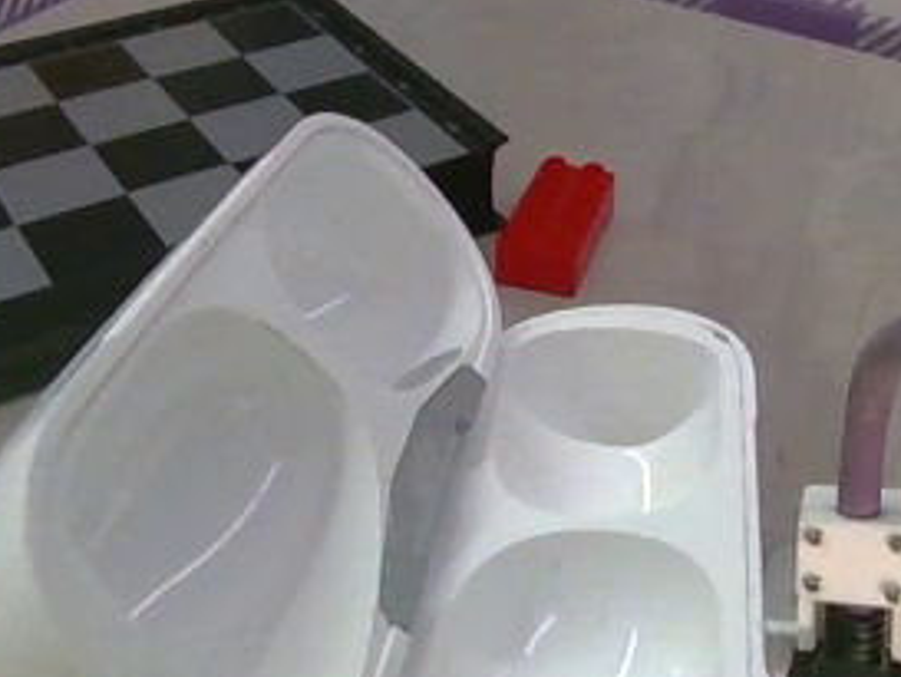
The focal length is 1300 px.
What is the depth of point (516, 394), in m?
0.094
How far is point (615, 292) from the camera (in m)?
0.499
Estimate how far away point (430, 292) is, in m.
0.094
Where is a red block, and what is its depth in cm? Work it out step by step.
Position in the image: (556, 232)
Endpoints: (517, 209), (595, 244)
Apparent size = sqrt((595 - 517)^2 + (244 - 209)^2) = 85 px
Physical size: about 3.4 cm
Depth = focal length * physical size / apparent size = 1300 * 3.4 / 85 = 52.0 cm
